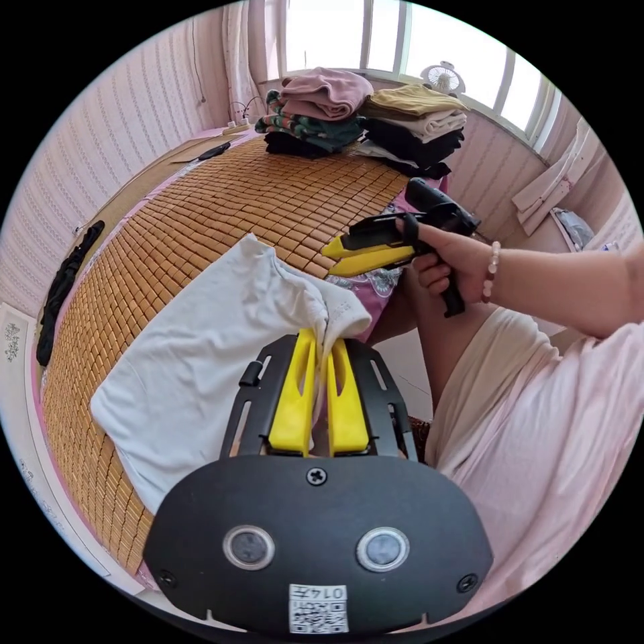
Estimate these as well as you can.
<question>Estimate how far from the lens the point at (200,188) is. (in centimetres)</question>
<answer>Its depth is about 53.8 cm.</answer>
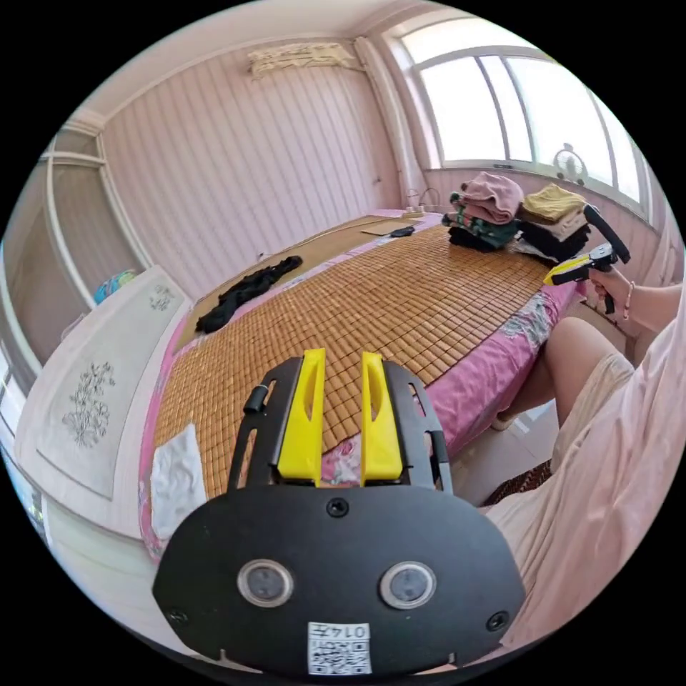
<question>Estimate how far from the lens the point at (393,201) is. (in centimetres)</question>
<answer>Its depth is about 234.7 cm.</answer>
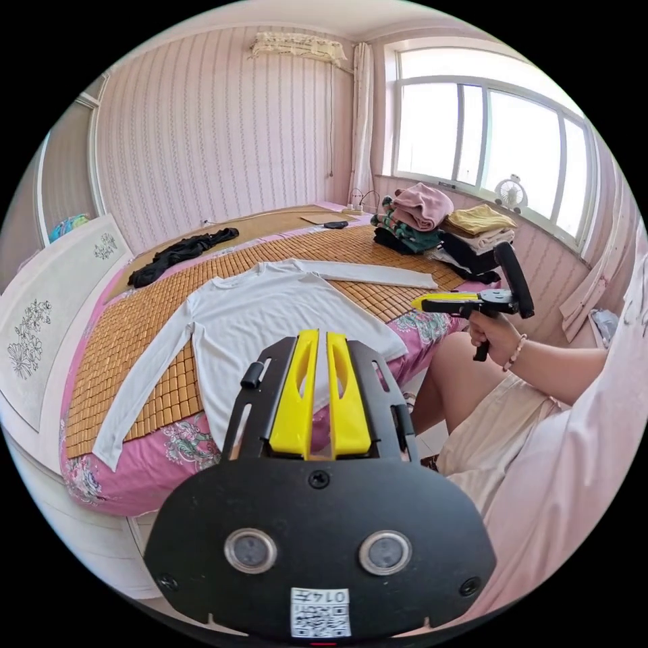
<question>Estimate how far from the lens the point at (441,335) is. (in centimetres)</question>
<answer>Its depth is about 65.1 cm.</answer>
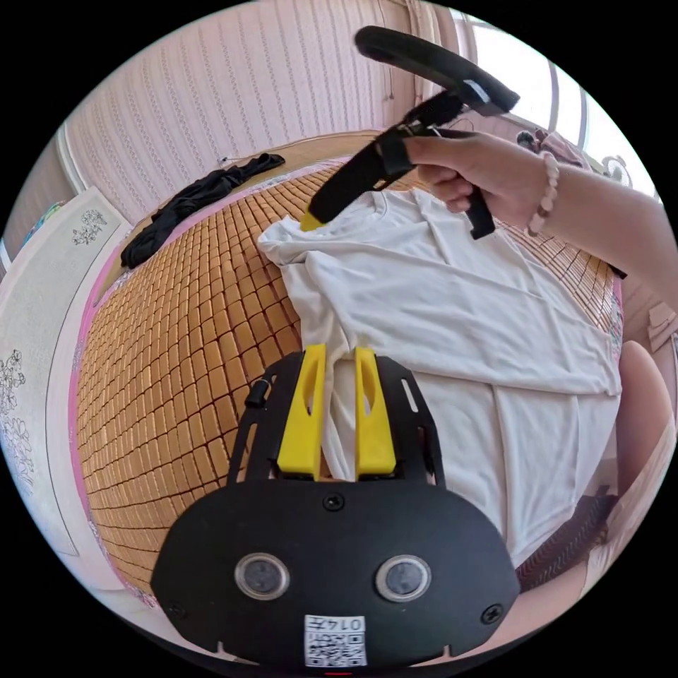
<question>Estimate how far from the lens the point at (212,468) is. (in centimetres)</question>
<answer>Its depth is about 19.1 cm.</answer>
